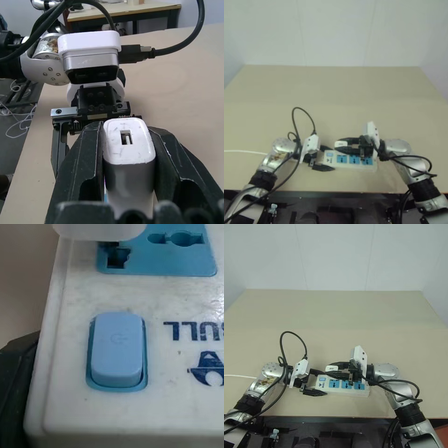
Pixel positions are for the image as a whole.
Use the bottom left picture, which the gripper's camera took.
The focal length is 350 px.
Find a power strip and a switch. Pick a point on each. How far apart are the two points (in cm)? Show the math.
Power strip: pixel (186, 332), depth ≈ 8.3 cm
Switch: pixel (116, 351), depth ≈ 7.6 cm
Gap in the image plane ≈ 1.7 cm
Depth gap = 8.3 - 7.6 = 0.7 cm
Straight-line distance = sqrt(gap in the image plane^2 + depth gap^2) = sqrt(1.7^2 + 0.7^2) = 1.8 cm
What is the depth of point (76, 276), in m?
0.094
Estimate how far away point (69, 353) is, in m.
0.078
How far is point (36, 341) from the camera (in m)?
0.087
